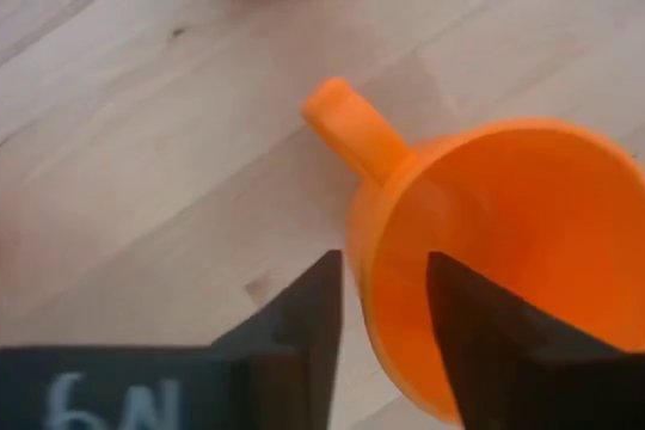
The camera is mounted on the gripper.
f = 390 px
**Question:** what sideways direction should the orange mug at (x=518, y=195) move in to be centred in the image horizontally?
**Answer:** left

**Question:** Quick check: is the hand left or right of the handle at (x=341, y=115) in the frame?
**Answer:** right

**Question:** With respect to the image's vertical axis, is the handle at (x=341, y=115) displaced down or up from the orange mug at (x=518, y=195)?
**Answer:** up

